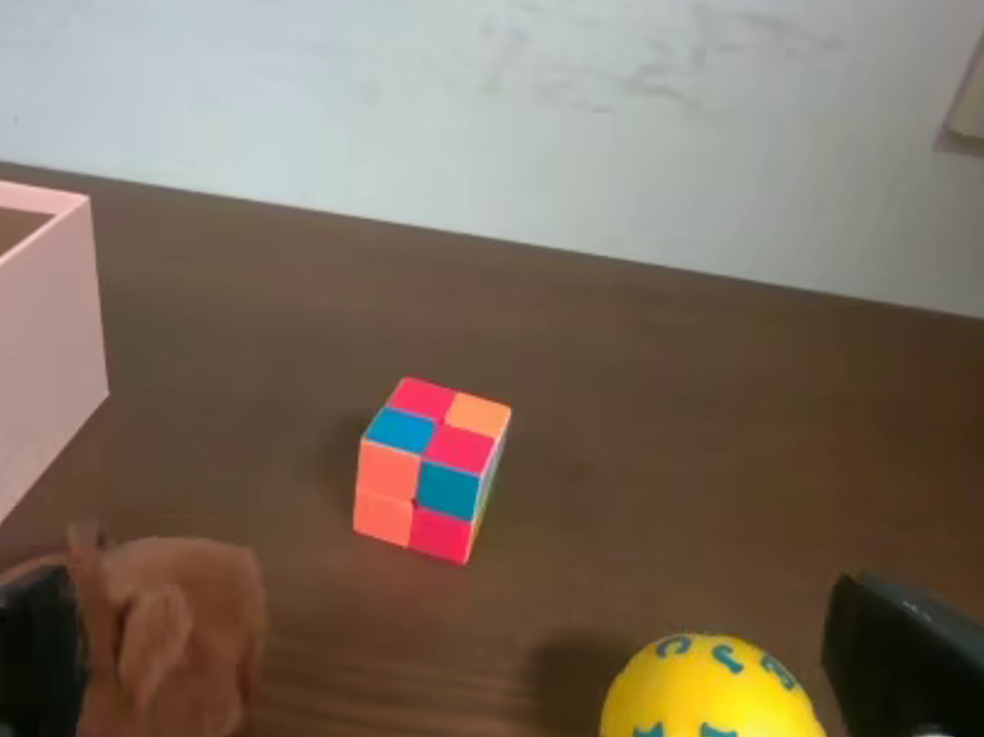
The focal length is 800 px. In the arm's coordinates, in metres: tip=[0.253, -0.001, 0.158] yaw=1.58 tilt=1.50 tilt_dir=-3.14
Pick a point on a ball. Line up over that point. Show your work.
Ball: pixel (707, 701)
Going straight down, the gripper lands: below the picture
Gap right in the picture ≈ 0.083 m
Gap up in the picture ≈ 0.072 m
Picture right, in the arm's axes = (cos(yaw), sin(yaw)) = (cos(1.58), sin(1.58)) = (-0.009, 1.000)
Picture up, in the arm's axes = (-sin(yaw), cos(yaw)) = (-1.000, -0.009)
Move = gap right * picture right + gap up * picture up = 0.083 * (-0.009, 1.000) + 0.072 * (-1.000, -0.009) = (-0.073, 0.082) m
Target = tip + move = (0.253, -0.001) + (-0.073, 0.082) = (0.180, 0.081) m
Distance to move = sqrt((-0.073)^2 + 0.082^2) = 0.110 m
Lined up before moving (within 0.02 m)? 0.110 >= 0.02, so no
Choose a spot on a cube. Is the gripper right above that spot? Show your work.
Cube: pixel (435, 433)
Going straight down, the gripper lands: below the picture
Gap right in the picture ≈ 0.005 m
Gap up in the picture ≈ 0.190 m
Picture right, in the arm's axes = (cos(yaw), sin(yaw)) = (cos(1.58), sin(1.58)) = (-0.009, 1.000)
Picture up, in the arm's axes = (-sin(yaw), cos(yaw)) = (-1.000, -0.009)
Move = gap right * picture right + gap up * picture up = 0.005 * (-0.009, 1.000) + 0.190 * (-1.000, -0.009) = (-0.190, 0.003) m
Target = tip + move = (0.253, -0.001) + (-0.190, 0.003) = (0.063, 0.002) m
Distance to move = sqrt((-0.190)^2 + 0.003^2) = 0.190 m
Lined up (within 0.02 m)? 0.190 >= 0.02, so no
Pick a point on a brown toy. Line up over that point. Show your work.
Brown toy: pixel (168, 590)
Going straight down, the gripper lands: below the picture
Gap right in the picture ≈ -0.067 m
Gap up in the picture ≈ 0.090 m
Picture right, in the arm's axes = (cos(yaw), sin(yaw)) = (cos(1.58), sin(1.58)) = (-0.009, 1.000)
Picture up, in the arm's axes = (-sin(yaw), cos(yaw)) = (-1.000, -0.009)
Move = gap right * picture right + gap up * picture up = -0.067 * (-0.009, 1.000) + 0.090 * (-1.000, -0.009) = (-0.089, -0.068) m
Target = tip + move = (0.253, -0.001) + (-0.089, -0.068) = (0.164, -0.069) m
Distance to move = sqrt((-0.089)^2 + (-0.068)^2) = 0.112 m
Lined up before moving (within 0.02 m)? 0.112 >= 0.02, so no
